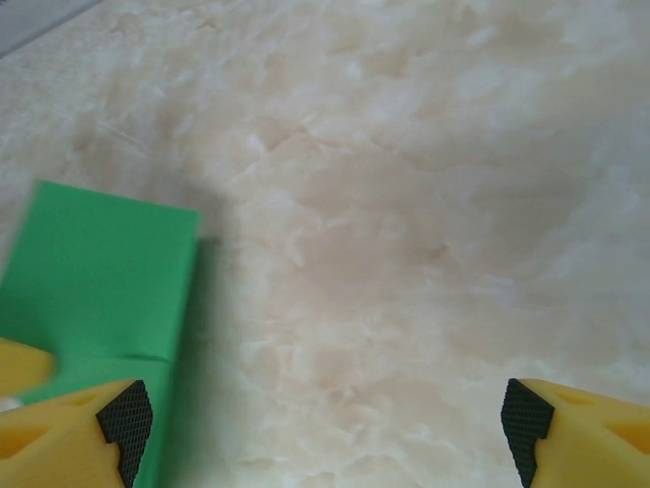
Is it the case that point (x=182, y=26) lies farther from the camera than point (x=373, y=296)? Yep.
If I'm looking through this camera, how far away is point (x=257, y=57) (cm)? 31.9
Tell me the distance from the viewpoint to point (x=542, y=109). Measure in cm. 20.1
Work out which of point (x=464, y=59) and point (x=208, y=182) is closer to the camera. point (x=464, y=59)
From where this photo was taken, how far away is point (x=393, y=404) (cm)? 19.6
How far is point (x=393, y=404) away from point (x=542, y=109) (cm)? 16.6
